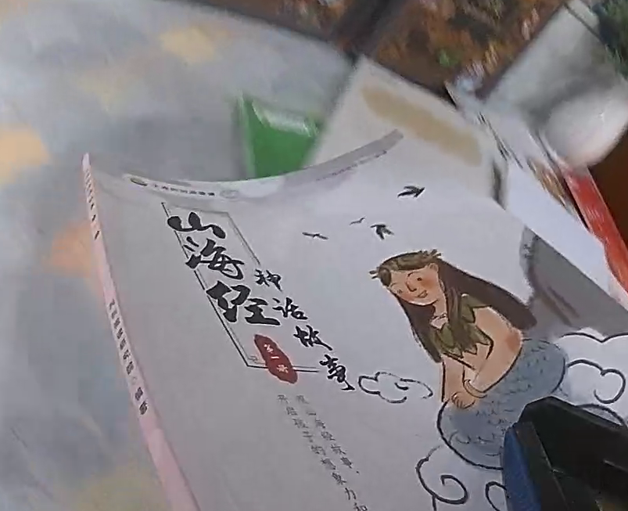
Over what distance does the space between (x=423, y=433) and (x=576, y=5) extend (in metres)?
0.599

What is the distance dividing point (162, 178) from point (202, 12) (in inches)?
8.01

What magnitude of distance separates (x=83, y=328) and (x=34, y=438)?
0.186 ft

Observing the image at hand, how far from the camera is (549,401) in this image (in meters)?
0.108

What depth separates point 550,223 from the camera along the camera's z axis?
425mm

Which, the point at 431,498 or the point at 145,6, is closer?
the point at 431,498

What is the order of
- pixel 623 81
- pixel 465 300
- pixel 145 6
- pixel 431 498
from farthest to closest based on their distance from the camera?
pixel 623 81 > pixel 145 6 > pixel 465 300 > pixel 431 498

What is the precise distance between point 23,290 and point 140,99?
0.503 feet

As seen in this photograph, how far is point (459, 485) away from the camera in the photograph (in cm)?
10.3

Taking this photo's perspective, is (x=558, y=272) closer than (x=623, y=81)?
Yes

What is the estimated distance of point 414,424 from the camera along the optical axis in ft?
0.381

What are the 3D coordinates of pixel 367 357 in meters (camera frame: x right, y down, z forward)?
(0.014, 0.028, 0.131)

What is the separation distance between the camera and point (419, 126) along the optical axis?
0.425 metres

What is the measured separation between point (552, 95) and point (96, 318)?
2.214 ft

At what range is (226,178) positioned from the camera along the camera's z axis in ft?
0.983

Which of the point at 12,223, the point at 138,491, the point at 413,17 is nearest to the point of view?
the point at 138,491

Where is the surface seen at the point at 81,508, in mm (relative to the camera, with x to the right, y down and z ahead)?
(-104, 99, 166)

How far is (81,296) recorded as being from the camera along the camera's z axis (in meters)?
0.215

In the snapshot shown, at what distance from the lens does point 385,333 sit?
0.461ft

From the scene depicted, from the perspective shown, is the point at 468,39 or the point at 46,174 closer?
the point at 46,174

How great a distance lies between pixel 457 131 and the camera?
0.444 metres

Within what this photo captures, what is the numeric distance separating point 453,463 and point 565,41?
24.80 inches

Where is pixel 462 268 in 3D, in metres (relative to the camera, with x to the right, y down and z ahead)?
(0.053, 0.004, 0.166)
